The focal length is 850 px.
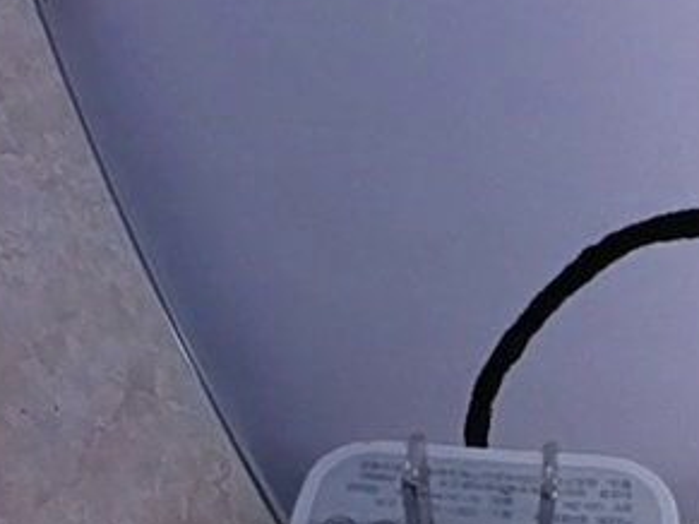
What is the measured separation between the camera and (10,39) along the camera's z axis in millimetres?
646

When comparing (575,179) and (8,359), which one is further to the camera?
(575,179)

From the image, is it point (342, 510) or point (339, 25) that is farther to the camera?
point (339, 25)

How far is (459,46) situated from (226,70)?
209 millimetres

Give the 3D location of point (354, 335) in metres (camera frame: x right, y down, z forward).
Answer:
(0.003, 0.059, 0.687)

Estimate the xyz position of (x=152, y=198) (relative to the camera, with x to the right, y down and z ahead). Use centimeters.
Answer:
(-17.8, -5.4, 75.2)

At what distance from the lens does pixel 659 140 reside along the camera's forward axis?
583mm

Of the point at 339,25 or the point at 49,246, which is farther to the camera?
the point at 339,25

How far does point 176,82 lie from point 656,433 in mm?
499

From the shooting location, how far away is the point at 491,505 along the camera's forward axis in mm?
87

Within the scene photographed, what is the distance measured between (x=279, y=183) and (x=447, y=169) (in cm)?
14.6

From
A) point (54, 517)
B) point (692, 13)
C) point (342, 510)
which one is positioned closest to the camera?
point (342, 510)

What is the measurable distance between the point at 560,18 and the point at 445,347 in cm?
26.8

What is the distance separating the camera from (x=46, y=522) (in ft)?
1.504

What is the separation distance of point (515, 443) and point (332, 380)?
157mm

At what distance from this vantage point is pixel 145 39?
751mm

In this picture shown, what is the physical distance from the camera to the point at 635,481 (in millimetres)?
88

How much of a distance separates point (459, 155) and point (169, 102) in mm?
274

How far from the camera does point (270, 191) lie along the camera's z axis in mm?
708

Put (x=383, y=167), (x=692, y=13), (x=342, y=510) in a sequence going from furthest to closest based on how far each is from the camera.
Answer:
(x=383, y=167) → (x=692, y=13) → (x=342, y=510)

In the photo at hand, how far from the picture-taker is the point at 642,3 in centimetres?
57.9

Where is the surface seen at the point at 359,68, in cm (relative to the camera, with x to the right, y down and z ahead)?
(0.7, -15.5, 67.0)

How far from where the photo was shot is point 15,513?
443 millimetres
